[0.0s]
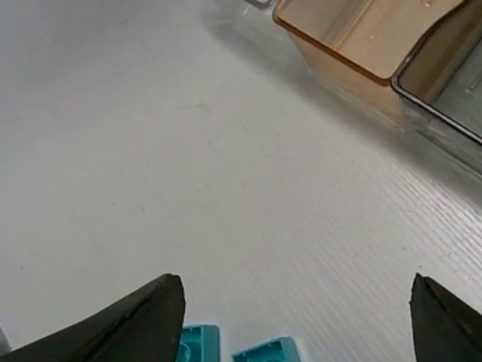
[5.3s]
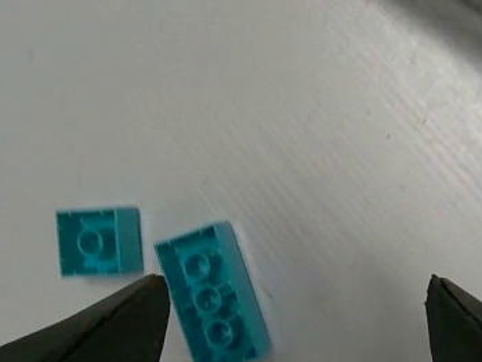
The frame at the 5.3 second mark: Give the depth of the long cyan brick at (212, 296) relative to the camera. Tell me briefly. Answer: Roughly 9.8 inches from the viewpoint.
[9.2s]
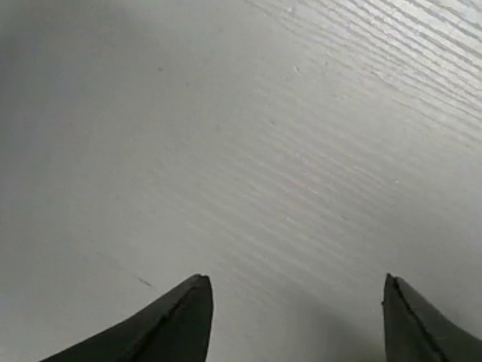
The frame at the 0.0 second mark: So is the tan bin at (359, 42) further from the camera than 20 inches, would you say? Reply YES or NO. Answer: NO
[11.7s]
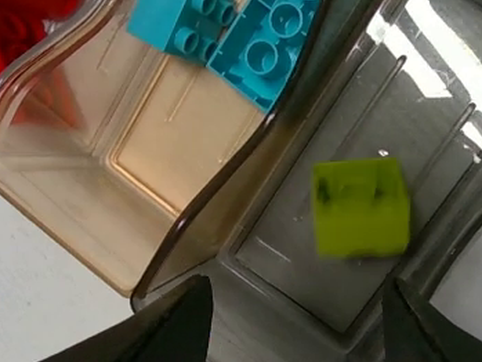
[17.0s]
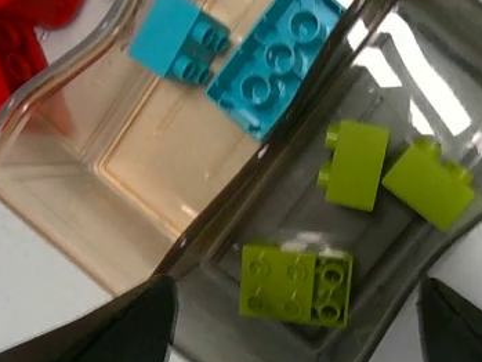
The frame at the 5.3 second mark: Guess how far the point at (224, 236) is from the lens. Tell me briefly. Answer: About 9.9 inches.
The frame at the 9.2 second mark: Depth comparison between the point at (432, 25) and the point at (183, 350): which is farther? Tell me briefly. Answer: The more distant is the point at (432, 25).
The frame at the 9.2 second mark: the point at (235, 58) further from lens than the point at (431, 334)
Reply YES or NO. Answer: YES
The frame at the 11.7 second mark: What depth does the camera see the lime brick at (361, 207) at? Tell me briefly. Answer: It's roughly 7.6 inches from the lens.
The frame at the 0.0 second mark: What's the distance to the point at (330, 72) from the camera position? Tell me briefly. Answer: Roughly 12.4 inches.
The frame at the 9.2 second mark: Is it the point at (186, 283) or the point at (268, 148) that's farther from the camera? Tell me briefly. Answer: The point at (268, 148), it's more distant.
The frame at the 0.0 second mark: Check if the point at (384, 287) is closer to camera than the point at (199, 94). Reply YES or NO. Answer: YES
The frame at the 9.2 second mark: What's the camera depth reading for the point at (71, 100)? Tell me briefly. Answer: Depth: 10.5 inches.
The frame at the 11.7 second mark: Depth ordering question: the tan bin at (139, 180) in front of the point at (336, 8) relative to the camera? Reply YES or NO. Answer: NO
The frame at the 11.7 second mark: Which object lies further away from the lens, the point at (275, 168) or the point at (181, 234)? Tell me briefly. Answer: My answer is the point at (275, 168).
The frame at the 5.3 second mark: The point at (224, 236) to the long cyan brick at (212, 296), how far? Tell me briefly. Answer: It's about 1.1 inches.
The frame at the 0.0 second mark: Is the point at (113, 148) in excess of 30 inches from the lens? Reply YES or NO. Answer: NO
